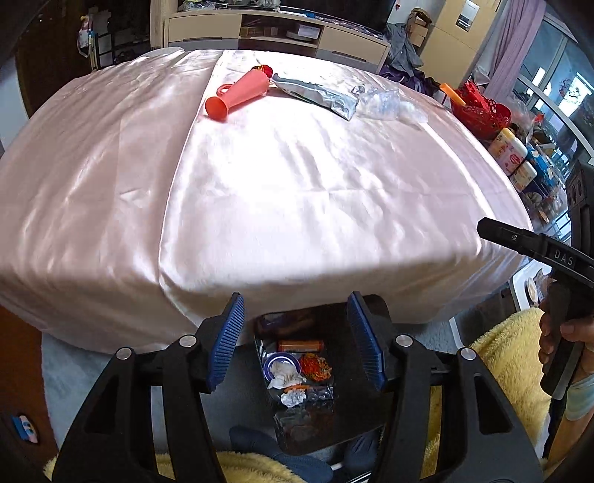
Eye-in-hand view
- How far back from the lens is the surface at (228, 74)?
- 27.8 cm
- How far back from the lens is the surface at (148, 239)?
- 12.5 cm
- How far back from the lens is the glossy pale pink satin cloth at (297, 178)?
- 18.2 cm
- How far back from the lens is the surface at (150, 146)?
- 16.6 cm
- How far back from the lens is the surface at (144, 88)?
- 22.6 cm
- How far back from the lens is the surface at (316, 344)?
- 45.9 cm
